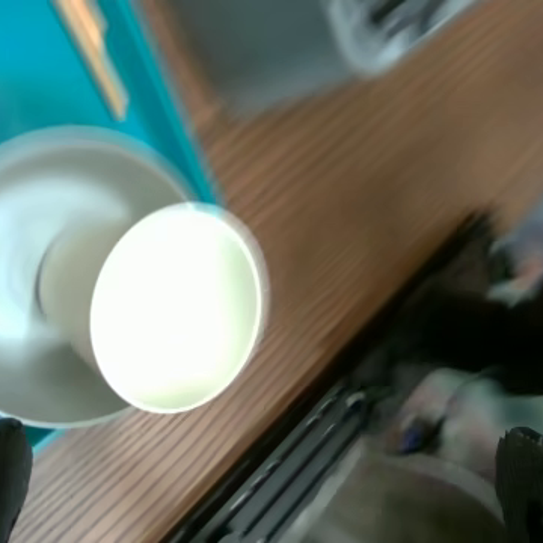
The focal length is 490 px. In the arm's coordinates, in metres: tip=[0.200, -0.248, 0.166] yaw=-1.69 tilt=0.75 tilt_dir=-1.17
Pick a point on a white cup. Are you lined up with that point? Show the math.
White cup: at (151, 288)
Spot straight below the gripper: (97, 351)
Offset right in the image: about 0.021 m
Offset up in the image: about 0.019 m
Image right, in the arm's axes = (cos(yaw), sin(yaw)) = (cos(-1.69), sin(-1.69)) = (-0.119, -0.993)
Image up, in the arm's axes = (-sin(yaw), cos(yaw)) = (0.993, -0.119)
Move = offset right * image right + offset up * image up = 0.021 * (-0.119, -0.993) + 0.019 * (0.993, -0.119) = (0.016, -0.023) m
New position = tip + move = (0.200, -0.248) + (0.016, -0.023) = (0.216, -0.271) m
Distance to move = sqrt(0.016^2 + (-0.023)^2) = 0.028 m
Lined up (within 0.02 m)? 0.028 >= 0.02, so no
